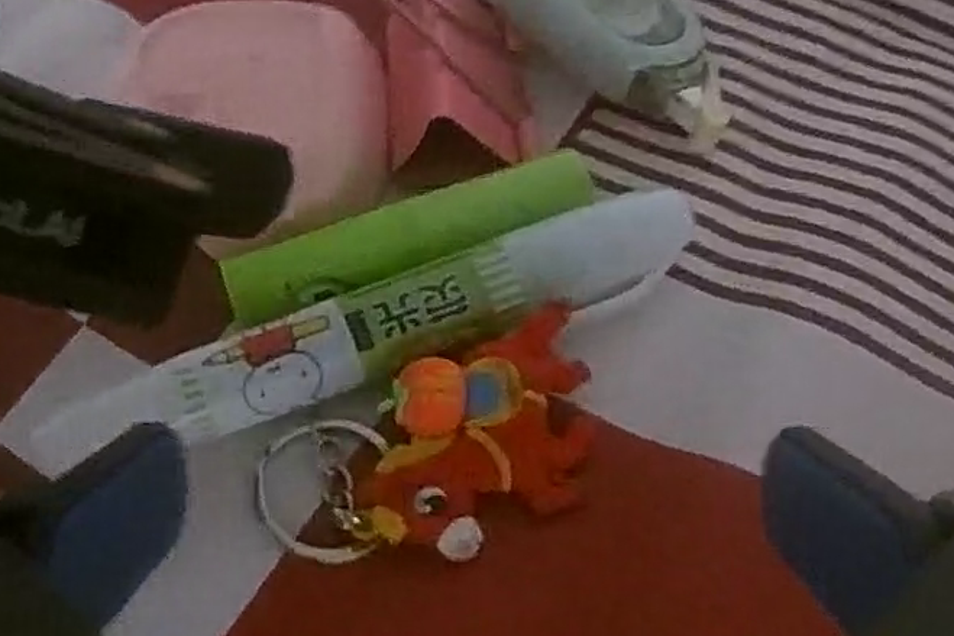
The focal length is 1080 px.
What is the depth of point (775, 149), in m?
0.252
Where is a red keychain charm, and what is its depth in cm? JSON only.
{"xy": [487, 445], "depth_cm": 19.5}
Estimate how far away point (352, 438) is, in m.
0.207
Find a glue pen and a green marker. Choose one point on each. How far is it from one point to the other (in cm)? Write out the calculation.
Glue pen: pixel (356, 344), depth ≈ 20.5 cm
Green marker: pixel (400, 238), depth ≈ 22.0 cm
Gap across the image ≈ 2.1 cm
Depth gap = 22.0 − 20.5 = 1.5 cm
Total distance = √(gap across the image² + depth gap²) = √(2.1² + 1.5²) = 2.6 cm
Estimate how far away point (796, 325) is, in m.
0.221
